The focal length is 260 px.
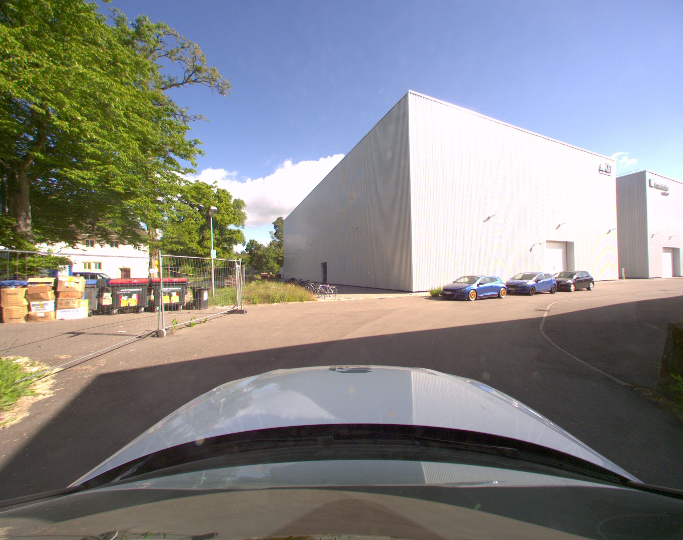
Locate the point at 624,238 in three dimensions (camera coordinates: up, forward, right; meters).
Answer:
(4.21, 36.25, 39.39)

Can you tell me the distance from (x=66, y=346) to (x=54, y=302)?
5508 millimetres

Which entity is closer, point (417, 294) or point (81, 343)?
point (81, 343)

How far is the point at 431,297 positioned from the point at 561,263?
20783mm

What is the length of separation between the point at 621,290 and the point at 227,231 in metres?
52.6

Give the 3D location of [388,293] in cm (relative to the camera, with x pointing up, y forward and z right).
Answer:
(-178, 1854, 303)

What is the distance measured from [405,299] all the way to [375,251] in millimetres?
8490

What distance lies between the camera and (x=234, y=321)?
8212 mm

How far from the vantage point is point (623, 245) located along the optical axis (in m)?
36.3

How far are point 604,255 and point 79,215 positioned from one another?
45.6 meters

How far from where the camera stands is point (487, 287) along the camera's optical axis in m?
14.3

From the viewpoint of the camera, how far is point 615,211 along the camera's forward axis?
30496 mm

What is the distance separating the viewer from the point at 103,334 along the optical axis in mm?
6622

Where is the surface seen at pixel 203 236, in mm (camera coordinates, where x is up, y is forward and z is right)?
(6096, 50052, -28055)

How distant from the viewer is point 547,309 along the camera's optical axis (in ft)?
36.1

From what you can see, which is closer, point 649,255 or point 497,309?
point 497,309

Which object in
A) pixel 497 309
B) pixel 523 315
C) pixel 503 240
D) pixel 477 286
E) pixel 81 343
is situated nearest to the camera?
pixel 81 343

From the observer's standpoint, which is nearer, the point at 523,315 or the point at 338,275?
the point at 523,315

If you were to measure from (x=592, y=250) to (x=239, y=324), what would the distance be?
36767 mm

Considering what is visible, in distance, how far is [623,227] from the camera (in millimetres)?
36296

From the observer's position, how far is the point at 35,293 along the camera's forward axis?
8.85 metres

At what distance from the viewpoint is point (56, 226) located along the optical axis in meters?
12.5

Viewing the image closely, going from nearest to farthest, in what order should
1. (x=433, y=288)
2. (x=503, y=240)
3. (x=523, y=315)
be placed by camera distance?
(x=523, y=315) < (x=433, y=288) < (x=503, y=240)
